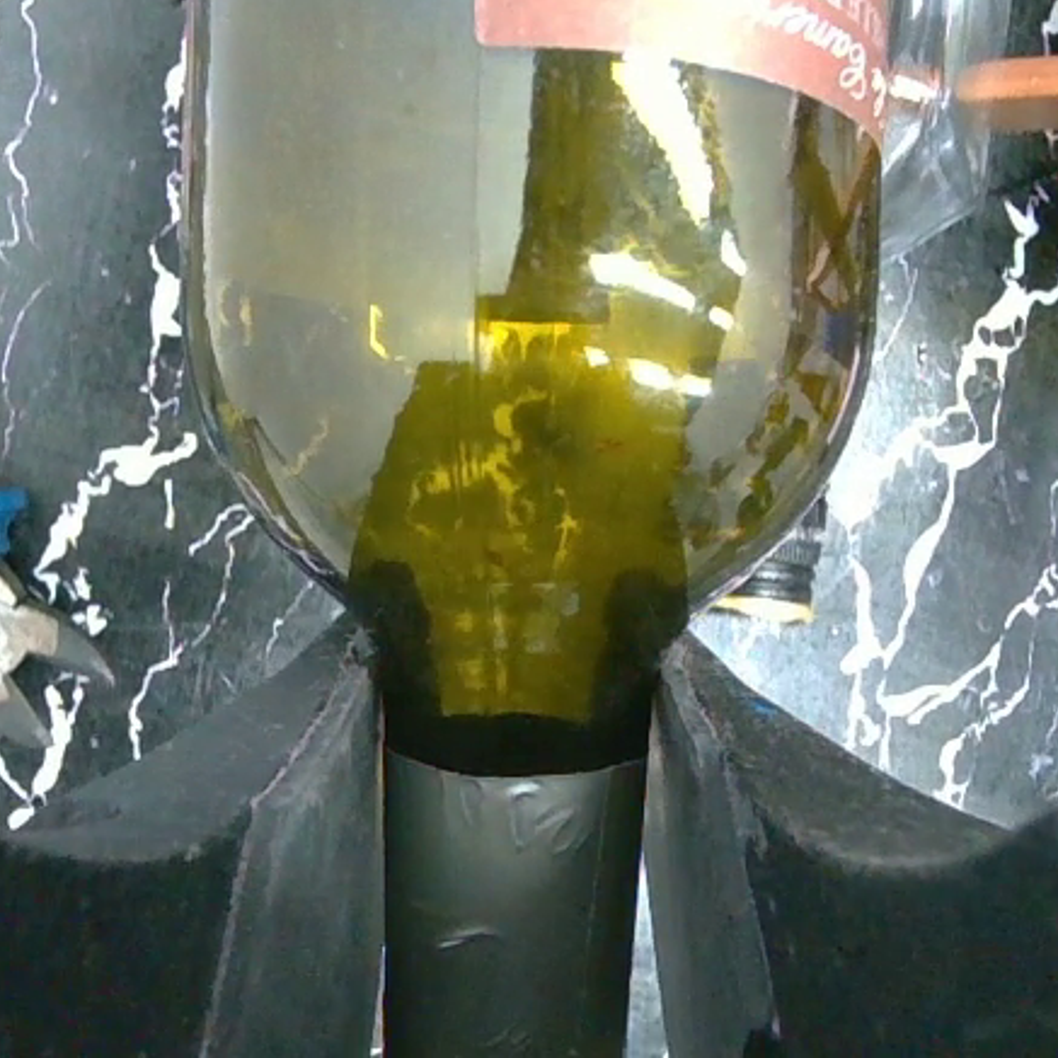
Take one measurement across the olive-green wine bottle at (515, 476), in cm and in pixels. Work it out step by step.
Physical size ≈ 6.2 cm
Opposite edges: (238, 476), (824, 476)
Size in the image = 824 − 238 = 586 px
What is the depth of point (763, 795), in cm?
7.6
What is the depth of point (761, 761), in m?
0.09
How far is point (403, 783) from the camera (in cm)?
11.2
